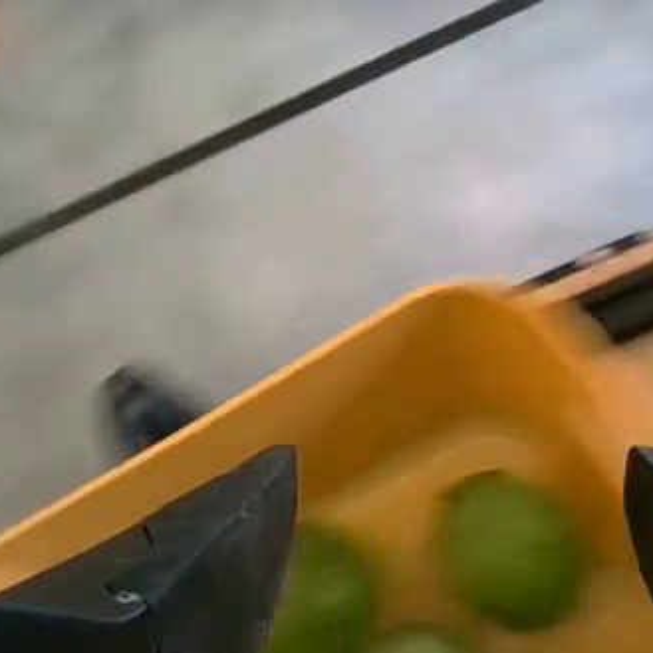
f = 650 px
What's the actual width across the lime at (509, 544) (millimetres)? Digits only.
42
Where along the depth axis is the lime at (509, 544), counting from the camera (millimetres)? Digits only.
194
